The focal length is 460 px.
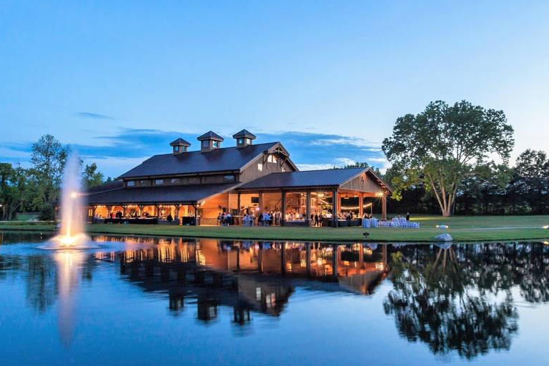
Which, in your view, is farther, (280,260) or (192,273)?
(280,260)

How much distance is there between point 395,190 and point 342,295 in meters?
47.9

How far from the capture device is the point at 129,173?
5254 centimetres

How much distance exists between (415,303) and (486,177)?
164 ft

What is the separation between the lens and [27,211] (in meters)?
67.8

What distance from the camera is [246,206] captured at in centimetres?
4382

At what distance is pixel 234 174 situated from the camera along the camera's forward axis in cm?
4264

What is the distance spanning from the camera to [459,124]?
174 feet

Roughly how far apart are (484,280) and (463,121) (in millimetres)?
45818

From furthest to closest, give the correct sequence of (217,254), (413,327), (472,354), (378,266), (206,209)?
(206,209), (217,254), (378,266), (413,327), (472,354)

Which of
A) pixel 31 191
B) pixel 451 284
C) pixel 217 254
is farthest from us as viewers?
pixel 31 191

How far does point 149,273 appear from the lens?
1246cm

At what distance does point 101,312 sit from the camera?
7.95 metres

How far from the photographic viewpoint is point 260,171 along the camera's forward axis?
44.6 metres

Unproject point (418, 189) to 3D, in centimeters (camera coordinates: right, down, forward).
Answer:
(2108, 90, 6752)

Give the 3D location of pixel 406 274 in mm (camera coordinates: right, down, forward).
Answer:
(3475, 2422, 12120)

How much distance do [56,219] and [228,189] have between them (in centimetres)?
2159

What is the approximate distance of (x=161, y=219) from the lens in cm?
4369

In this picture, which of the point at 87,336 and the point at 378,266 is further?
the point at 378,266

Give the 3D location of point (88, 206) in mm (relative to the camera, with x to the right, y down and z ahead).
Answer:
(-19417, 2437, 48582)

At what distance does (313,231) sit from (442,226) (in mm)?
10625

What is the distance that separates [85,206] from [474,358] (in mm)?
48723
